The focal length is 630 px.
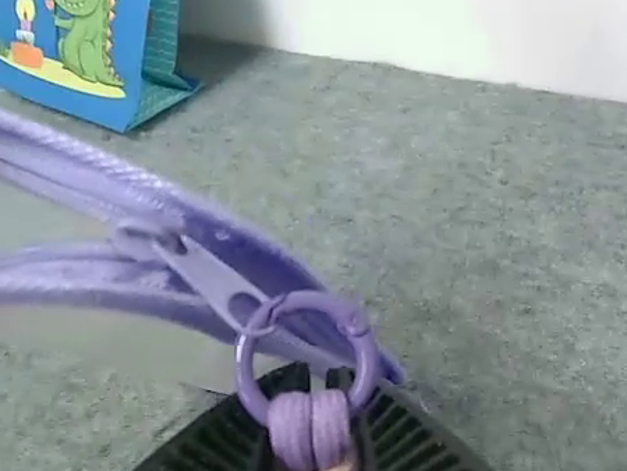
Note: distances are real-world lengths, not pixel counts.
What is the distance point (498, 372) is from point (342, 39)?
1.051 ft

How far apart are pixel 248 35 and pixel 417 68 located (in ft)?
0.52

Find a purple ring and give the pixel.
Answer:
[304, 342]

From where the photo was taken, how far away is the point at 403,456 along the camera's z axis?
0.10 m

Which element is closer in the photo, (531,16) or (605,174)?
(605,174)

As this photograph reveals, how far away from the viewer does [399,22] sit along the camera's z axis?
0.47m

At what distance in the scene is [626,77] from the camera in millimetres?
407

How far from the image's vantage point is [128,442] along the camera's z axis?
29.7 centimetres

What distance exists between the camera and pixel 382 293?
33.2 centimetres

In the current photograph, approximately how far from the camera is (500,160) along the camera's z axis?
1.291 ft

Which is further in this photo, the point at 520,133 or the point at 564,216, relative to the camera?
the point at 520,133

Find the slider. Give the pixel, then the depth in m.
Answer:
(206, 279), 0.131 m

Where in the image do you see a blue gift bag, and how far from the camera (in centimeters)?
(81, 14), 49.6 centimeters

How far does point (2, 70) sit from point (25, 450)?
0.37 metres

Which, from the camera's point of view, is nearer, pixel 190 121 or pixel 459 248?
pixel 459 248

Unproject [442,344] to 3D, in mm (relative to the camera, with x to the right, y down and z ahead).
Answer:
(63, 54, 301)

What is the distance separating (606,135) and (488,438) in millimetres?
228

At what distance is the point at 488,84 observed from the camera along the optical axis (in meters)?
0.46

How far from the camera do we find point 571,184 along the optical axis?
0.37m

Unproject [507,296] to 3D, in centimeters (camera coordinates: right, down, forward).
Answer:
(10.0, 3.1, 31.5)
